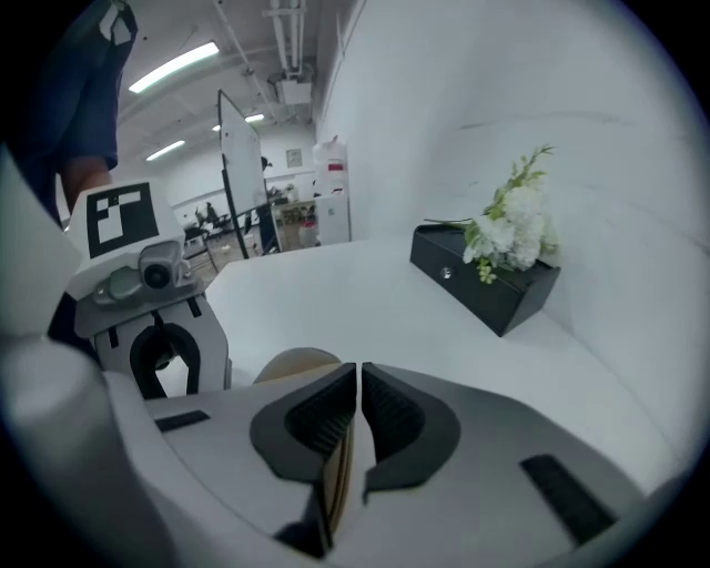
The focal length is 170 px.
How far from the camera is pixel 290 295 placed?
0.289 meters

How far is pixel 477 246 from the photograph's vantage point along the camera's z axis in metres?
0.191

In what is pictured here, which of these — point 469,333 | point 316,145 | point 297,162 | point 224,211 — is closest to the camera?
point 469,333

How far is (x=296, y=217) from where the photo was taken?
259.7 cm

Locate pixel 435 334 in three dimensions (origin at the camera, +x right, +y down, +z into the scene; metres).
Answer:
(0.098, 0.069, 0.198)

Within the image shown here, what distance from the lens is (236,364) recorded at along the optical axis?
16.8cm

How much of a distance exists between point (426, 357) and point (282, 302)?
0.778 ft

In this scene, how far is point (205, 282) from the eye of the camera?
6.838ft

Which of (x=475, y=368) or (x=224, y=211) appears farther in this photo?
(x=224, y=211)

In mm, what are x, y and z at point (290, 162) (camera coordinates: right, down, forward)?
(-2046, -3514, 4184)

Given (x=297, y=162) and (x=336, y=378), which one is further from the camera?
(x=297, y=162)

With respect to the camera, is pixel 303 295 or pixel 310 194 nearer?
pixel 303 295

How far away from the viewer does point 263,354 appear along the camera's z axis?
18.3cm

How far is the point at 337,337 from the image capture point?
0.679 ft

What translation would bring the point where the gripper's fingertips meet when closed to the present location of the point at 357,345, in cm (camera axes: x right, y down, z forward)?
(0.6, 2.6, 8.8)

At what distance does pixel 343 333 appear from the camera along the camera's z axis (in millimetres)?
212

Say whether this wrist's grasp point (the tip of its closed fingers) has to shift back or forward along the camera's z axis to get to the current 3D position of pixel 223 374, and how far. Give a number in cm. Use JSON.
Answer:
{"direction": "back", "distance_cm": 2.4}

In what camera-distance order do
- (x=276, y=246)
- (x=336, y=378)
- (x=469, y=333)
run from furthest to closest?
(x=276, y=246), (x=469, y=333), (x=336, y=378)

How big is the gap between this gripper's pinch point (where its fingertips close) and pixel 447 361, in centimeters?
12.6

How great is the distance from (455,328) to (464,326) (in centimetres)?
1.5

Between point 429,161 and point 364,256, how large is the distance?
0.347 meters

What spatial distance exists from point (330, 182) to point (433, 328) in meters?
1.510

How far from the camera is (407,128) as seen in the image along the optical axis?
1.474 feet

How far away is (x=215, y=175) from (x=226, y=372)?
5.806 metres

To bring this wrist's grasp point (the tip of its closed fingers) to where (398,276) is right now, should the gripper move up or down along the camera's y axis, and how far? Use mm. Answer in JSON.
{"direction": "up", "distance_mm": 61}

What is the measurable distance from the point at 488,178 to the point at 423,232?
0.181m

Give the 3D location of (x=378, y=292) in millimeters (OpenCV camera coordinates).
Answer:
(34, 20, 284)
